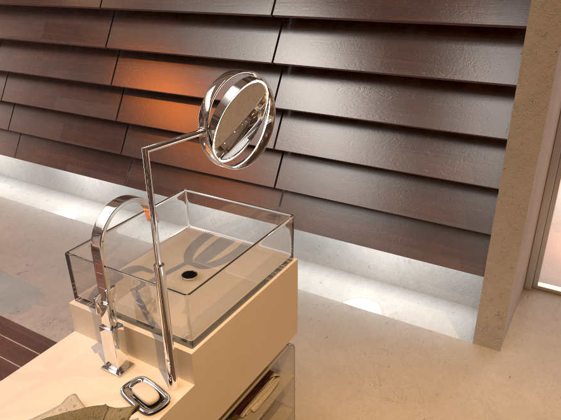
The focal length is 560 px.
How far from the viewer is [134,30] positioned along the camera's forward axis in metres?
2.75

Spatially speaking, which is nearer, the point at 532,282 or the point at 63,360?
the point at 63,360

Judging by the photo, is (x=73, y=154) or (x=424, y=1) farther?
(x=73, y=154)

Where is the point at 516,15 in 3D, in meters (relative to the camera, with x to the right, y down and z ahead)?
(0.77, -0.63, 1.86)

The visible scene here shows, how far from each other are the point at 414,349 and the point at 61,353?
1.38 meters

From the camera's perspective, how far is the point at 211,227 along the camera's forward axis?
151 cm

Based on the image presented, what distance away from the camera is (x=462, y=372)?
2.03m

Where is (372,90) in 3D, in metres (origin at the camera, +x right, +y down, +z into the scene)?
(0.37, -0.47, 2.25)

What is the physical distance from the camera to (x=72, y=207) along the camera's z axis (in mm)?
3545

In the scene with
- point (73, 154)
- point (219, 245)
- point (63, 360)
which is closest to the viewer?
point (63, 360)

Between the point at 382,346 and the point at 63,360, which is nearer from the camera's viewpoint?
the point at 63,360

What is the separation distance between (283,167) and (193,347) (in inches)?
62.4

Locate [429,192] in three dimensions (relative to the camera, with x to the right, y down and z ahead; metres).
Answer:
(0.60, -0.07, 2.29)

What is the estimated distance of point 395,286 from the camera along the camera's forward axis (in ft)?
8.79

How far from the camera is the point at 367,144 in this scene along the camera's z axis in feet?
7.66

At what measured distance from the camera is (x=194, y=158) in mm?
2836

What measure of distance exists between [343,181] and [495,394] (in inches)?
40.6

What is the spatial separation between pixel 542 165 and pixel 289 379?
1.18m

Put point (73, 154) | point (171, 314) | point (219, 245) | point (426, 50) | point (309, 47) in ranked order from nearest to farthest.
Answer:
point (171, 314) < point (219, 245) < point (426, 50) < point (309, 47) < point (73, 154)

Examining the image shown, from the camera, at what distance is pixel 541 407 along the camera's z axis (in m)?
1.88

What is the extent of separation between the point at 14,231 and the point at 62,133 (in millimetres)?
637

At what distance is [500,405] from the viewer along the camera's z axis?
189 centimetres

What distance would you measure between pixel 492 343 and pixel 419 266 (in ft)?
1.74
